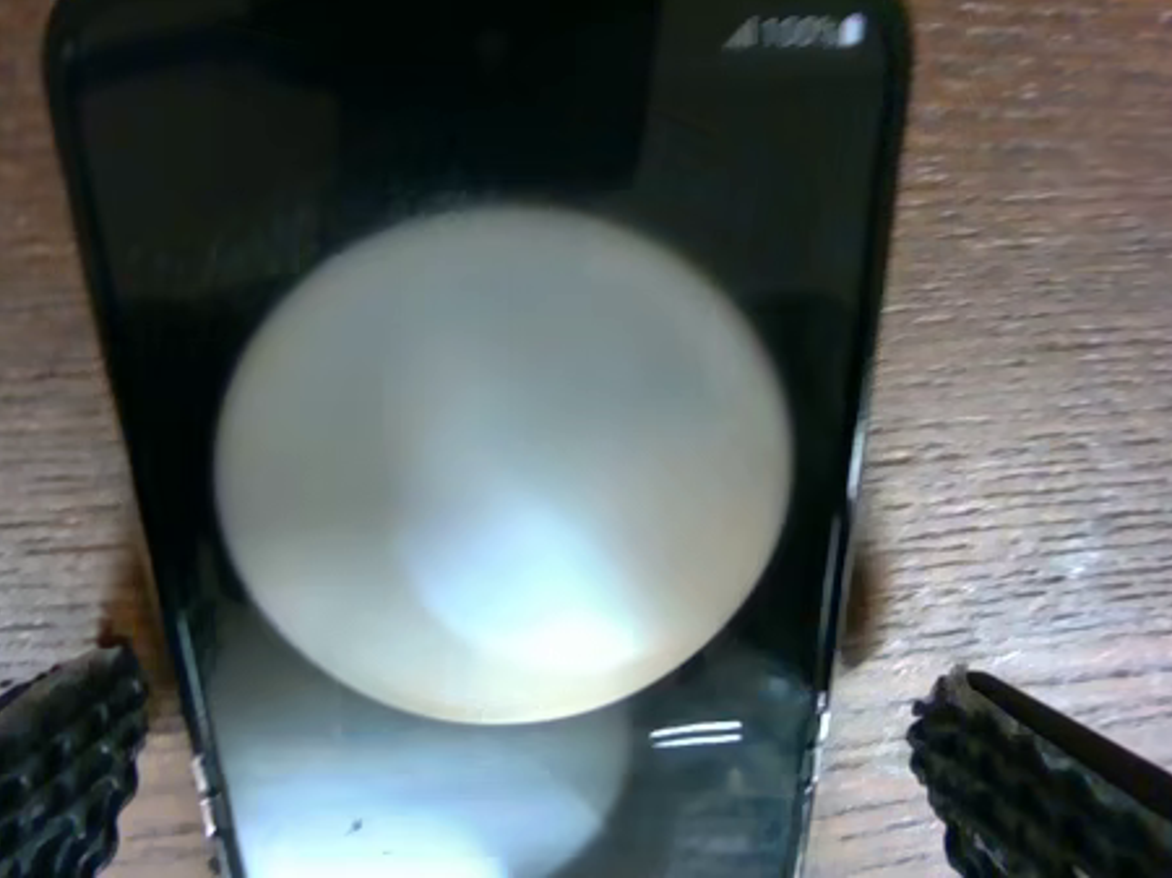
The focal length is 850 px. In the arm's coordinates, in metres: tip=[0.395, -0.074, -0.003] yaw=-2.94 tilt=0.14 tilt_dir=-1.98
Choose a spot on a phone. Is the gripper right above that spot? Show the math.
Phone: at (316, 97)
Going straight down, the gripper lands at: (542, 709)
Gap right in the picture ≈ -0.020 m
Gap up in the picture ≈ 0.064 m
Picture right, in the arm's axes = (cos(yaw), sin(yaw)) = (cos(-2.94), sin(-2.94)) = (-0.980, -0.200)
Picture up, in the arm's axes = (-sin(yaw), cos(yaw)) = (0.200, -0.980)
Move = gap right × picture right + gap up × picture up = -0.020 × (-0.980, -0.200) + 0.064 × (0.200, -0.980) = (0.032, -0.059) m
New position = tip + move = (0.395, -0.074) + (0.032, -0.059) = (0.427, -0.133) m
Length of the move = √(0.032² + (-0.059)²) = 0.067 m
Lined up (within 0.02 m)? 0.067 ≥ 0.02, so no
